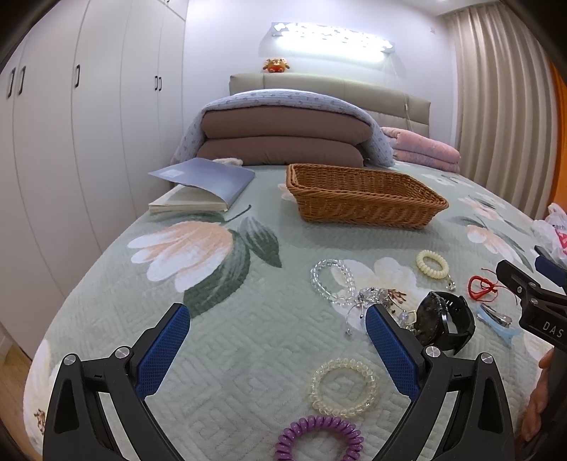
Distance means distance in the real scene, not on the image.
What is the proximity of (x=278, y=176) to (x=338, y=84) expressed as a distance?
1460 mm

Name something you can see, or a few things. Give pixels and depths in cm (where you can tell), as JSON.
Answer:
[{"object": "pale crystal bracelet", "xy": [342, 387]}, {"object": "purple coil band", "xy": [319, 438]}, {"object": "cream coil band", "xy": [432, 264]}, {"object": "blue-covered book", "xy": [202, 190]}, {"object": "clear bead bracelet", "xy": [331, 280]}, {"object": "black watch", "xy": [445, 323], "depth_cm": 12.9}]

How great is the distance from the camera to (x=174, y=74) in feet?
4.35

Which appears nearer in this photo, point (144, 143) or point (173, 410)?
point (173, 410)

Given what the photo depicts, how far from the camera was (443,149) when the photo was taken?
1104 mm

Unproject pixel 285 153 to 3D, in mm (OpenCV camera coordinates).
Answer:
(21, -304, 702)

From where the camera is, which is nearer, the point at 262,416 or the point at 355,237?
the point at 262,416

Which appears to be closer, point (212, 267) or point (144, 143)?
point (212, 267)

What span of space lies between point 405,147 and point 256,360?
4.868ft

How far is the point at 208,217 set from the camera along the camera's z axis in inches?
13.96

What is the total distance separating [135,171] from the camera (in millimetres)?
1127

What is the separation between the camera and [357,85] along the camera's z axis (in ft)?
4.61

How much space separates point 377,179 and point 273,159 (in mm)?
391

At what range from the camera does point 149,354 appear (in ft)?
0.21

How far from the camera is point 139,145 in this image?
3.688ft

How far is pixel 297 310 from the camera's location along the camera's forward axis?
190 mm

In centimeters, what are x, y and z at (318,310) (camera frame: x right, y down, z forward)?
(3.5, 6.2, 19.1)

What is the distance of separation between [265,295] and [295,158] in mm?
614
